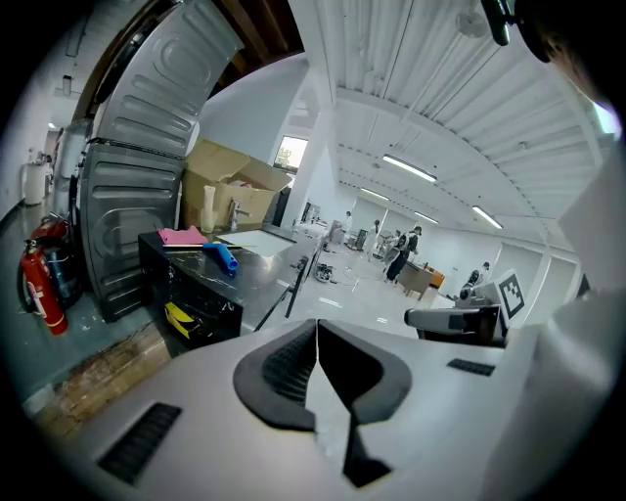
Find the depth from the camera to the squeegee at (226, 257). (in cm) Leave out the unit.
38.3
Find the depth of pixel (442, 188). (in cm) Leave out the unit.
295.6
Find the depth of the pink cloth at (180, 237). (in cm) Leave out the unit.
41.3
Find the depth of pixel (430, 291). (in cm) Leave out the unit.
428.8
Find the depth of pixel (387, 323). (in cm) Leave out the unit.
187.0
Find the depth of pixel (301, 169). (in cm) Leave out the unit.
201.4
